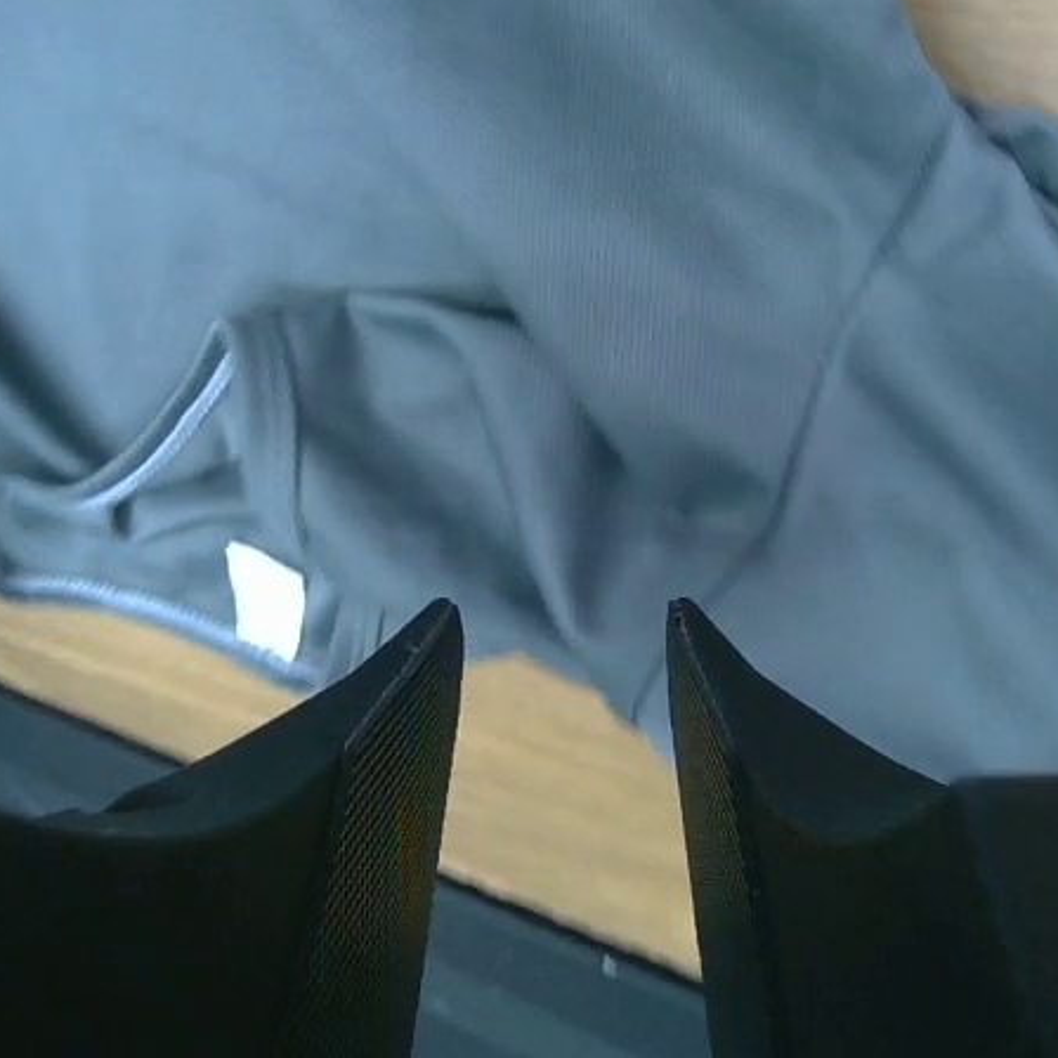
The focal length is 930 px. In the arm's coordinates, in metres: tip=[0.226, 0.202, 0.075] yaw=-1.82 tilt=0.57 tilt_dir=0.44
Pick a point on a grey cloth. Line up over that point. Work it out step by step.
Grey cloth: pixel (567, 279)
Spot straight below the gripper: (649, 506)
Gap right in the picture ≈ -0.018 m
Gap up in the picture ≈ 0.044 m
Picture right, in the arm's axes = (cos(yaw), sin(yaw)) = (cos(-1.82), sin(-1.82)) = (-0.247, -0.969)
Picture up, in the arm's axes = (-sin(yaw), cos(yaw)) = (0.969, -0.247)
Move = gap right · picture right + gap up · picture up = -0.018 · (-0.247, -0.969) + 0.044 · (0.969, -0.247) = (0.047, 0.007) m
Goal = tip + move = (0.226, 0.202) + (0.047, 0.007) = (0.273, 0.209) m
Distance to move = √(0.047² + 0.007²) = 0.048 m
Lined up before the move (within 0.02 m)? 0.048 ≥ 0.02, so no
